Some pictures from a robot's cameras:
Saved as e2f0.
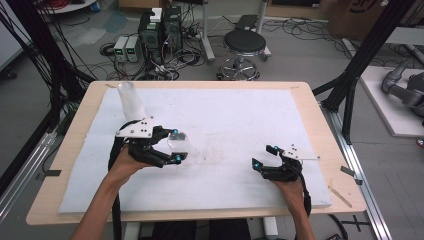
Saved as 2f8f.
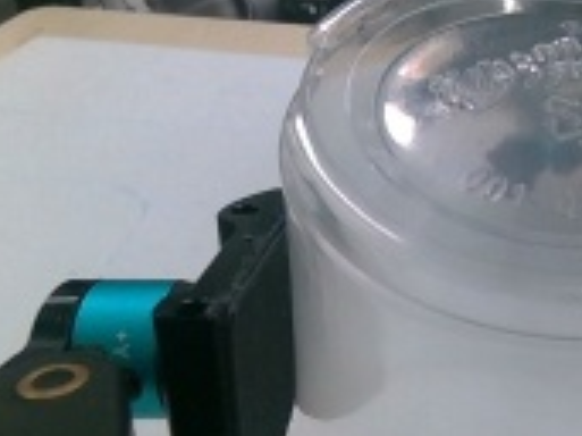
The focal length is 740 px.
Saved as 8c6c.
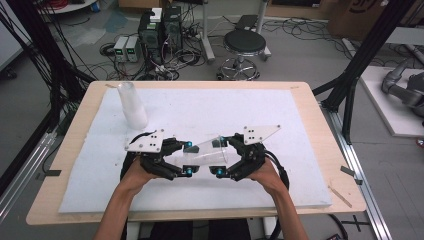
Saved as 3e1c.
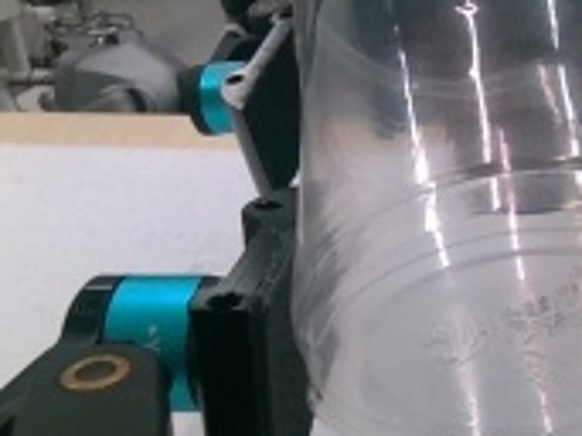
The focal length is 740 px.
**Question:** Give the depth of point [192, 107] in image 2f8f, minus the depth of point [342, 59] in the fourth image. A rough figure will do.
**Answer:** 43 centimeters.

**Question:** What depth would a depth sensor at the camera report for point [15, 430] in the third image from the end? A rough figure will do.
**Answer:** 7 centimeters.

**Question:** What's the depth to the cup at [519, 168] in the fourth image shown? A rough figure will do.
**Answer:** 8 centimeters.

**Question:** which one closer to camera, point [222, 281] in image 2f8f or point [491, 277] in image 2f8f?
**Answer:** Point [491, 277] in image 2f8f.

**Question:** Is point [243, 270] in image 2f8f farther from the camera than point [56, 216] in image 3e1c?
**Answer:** No.

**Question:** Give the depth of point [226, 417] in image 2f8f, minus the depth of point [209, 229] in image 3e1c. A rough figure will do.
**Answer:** -38 centimeters.

